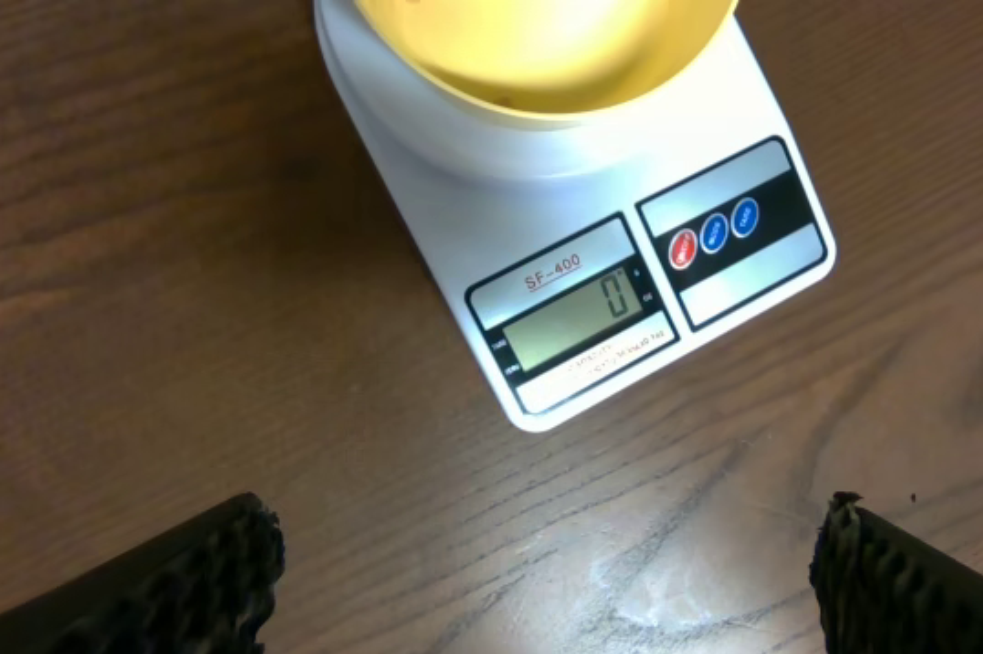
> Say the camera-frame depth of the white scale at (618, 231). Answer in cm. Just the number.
22.6
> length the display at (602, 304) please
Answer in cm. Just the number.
5.0
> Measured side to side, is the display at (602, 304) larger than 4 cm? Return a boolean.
false
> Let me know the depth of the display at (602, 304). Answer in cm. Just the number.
22.7
